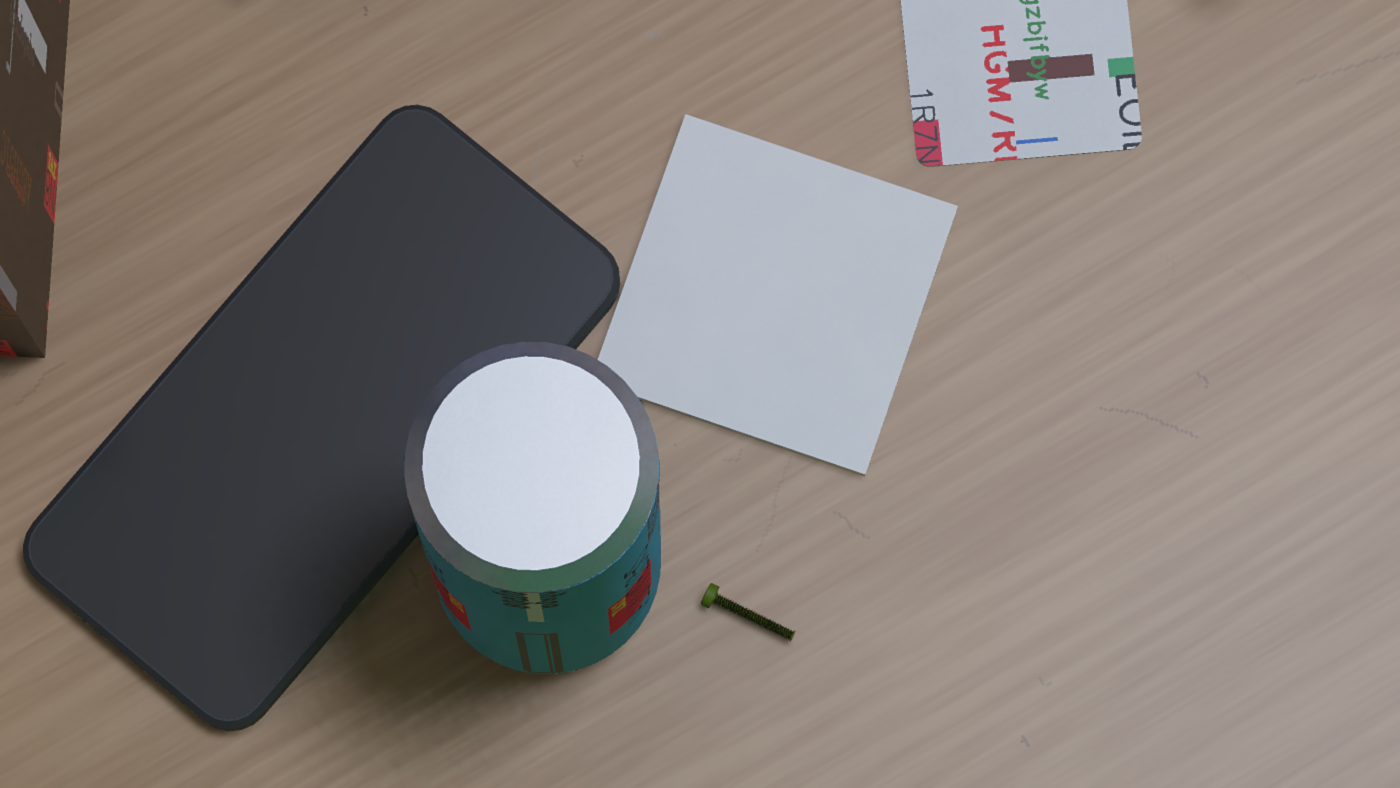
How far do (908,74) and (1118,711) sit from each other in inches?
6.31

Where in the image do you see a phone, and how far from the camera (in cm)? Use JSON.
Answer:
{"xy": [309, 417], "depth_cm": 113.7}

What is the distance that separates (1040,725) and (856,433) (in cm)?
8.1

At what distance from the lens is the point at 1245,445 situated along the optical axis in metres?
1.146

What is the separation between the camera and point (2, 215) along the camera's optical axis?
107.0 cm

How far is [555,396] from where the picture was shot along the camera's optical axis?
101.0 cm

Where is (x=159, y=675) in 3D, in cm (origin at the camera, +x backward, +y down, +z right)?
(-112.6, 6.5, -12.5)

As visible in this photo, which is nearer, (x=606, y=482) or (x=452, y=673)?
(x=606, y=482)

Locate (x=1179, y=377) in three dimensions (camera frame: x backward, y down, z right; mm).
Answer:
(-1149, -4, 113)

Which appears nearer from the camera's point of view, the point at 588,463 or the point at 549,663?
the point at 588,463

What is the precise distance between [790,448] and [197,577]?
142 millimetres

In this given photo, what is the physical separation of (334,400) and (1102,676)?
0.191 metres

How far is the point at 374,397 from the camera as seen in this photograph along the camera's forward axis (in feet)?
3.735

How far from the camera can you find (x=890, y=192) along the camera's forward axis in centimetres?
115.4

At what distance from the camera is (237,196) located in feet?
3.792

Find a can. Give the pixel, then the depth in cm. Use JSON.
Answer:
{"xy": [537, 505], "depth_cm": 100.6}

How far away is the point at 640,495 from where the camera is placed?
1008mm

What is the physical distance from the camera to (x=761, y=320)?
1.148 meters

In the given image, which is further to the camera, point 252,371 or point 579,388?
point 252,371
